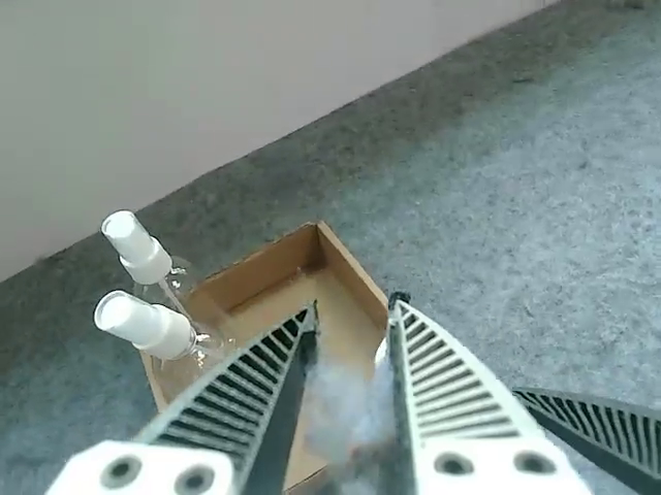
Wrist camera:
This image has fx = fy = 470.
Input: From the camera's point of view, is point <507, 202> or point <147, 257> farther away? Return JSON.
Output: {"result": "point <507, 202>"}
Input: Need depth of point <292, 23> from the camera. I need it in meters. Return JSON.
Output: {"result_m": 0.419}
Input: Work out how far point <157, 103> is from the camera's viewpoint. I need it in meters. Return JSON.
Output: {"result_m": 0.403}
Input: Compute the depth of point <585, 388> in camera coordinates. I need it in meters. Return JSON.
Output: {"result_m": 0.286}
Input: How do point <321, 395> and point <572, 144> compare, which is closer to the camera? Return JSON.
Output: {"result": "point <321, 395>"}
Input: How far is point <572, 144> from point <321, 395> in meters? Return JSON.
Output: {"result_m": 0.379}
